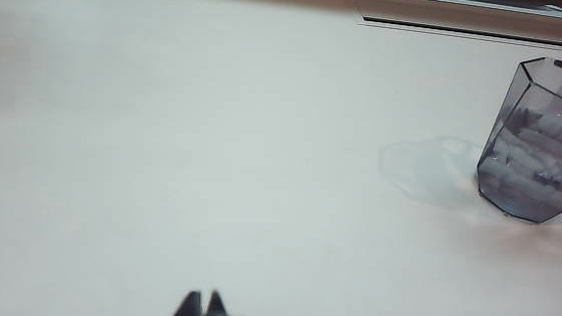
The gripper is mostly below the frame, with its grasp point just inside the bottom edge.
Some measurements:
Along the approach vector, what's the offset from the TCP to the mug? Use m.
Estimated 0.212 metres.
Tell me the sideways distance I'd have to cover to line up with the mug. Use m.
0.201 metres to the right, more or less.
